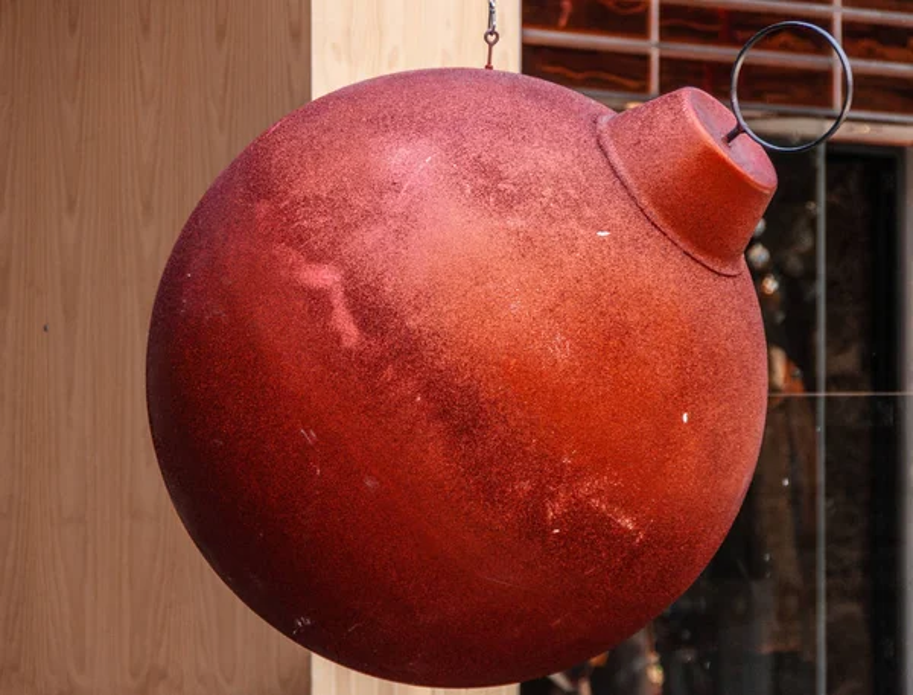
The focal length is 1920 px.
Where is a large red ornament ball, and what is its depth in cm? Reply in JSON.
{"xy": [463, 371], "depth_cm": 148.3}
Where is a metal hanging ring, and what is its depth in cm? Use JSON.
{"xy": [737, 73], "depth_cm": 155.6}
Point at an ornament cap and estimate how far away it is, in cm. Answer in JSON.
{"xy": [691, 174], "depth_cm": 159.1}
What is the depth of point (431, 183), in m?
1.530
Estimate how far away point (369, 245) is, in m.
1.507
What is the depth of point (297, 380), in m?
1.508
